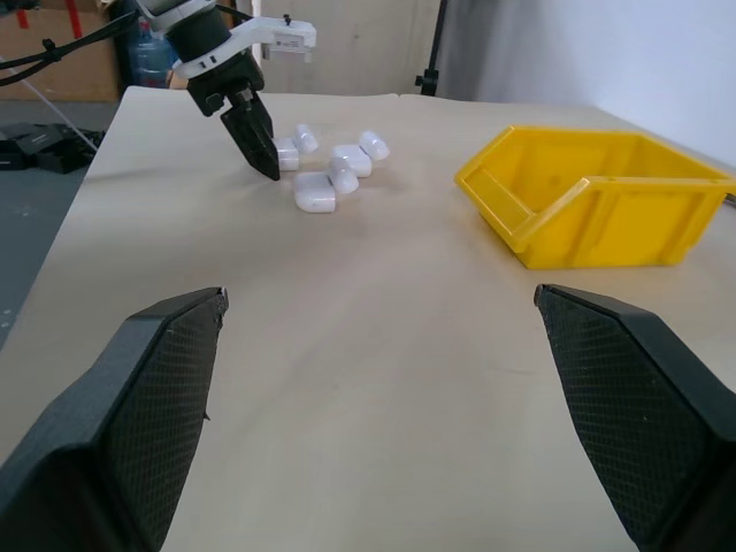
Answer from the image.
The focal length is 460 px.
Prompt: What distance separates the spot at [359, 331] from the camera?
Response: 26.2 centimetres.

Prompt: which is deeper the spot at [469, 234] or the spot at [642, 480]
Response: The spot at [469, 234].

Prompt: 89 centimetres: is the spot at [322, 196] farther than that from the camera? Write 1 for yes and 0 for no.
Response: 0

Prompt: Given the spot at [116, 154] and the spot at [133, 332], return the one closer to the camera.
Response: The spot at [133, 332].

Prompt: How far from the camera would you say the spot at [350, 221] is?
Response: 37.8 centimetres.

